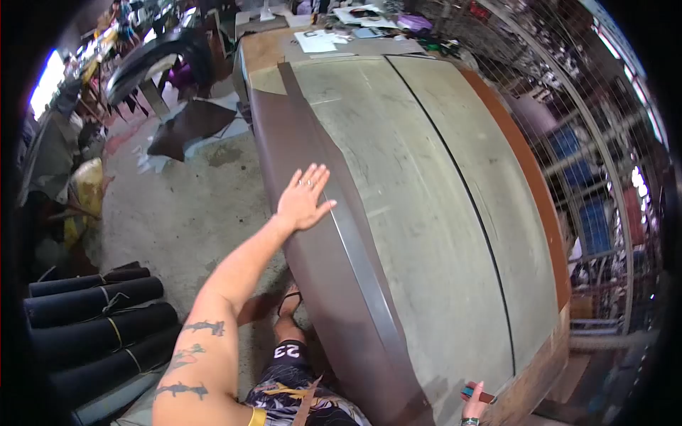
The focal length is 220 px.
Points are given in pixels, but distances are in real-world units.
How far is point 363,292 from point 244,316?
98.7 centimetres

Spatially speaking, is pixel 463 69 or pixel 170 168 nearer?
pixel 463 69

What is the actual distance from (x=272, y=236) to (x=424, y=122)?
62.9 cm

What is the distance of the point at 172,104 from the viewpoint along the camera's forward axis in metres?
1.341

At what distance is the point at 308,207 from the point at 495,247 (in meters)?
0.629

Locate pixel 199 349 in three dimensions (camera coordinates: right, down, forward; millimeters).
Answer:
(-176, 157, 188)

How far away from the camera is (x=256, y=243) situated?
0.401 metres

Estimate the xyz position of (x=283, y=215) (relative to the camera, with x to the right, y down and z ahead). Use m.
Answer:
(-0.135, -0.013, 0.475)

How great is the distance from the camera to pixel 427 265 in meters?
0.561

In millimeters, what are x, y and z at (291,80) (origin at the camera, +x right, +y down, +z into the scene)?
(-181, -486, 623)

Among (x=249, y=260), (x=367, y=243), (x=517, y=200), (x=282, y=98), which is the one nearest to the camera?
(x=249, y=260)

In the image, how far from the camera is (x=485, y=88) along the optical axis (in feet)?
3.050

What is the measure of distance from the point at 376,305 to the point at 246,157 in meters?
1.386

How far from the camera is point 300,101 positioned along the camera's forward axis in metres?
0.607

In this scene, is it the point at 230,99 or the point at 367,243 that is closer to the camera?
the point at 367,243

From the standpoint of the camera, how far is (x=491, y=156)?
0.720 m

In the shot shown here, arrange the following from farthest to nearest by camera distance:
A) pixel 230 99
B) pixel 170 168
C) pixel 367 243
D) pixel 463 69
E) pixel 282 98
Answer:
pixel 230 99
pixel 170 168
pixel 463 69
pixel 282 98
pixel 367 243

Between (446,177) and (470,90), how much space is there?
61.2 centimetres

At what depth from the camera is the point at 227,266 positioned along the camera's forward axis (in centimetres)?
32.9

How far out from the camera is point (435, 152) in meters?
0.659

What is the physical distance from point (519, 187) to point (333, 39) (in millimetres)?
1064

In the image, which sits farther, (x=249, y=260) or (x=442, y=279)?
(x=442, y=279)

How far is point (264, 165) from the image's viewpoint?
1.973 ft
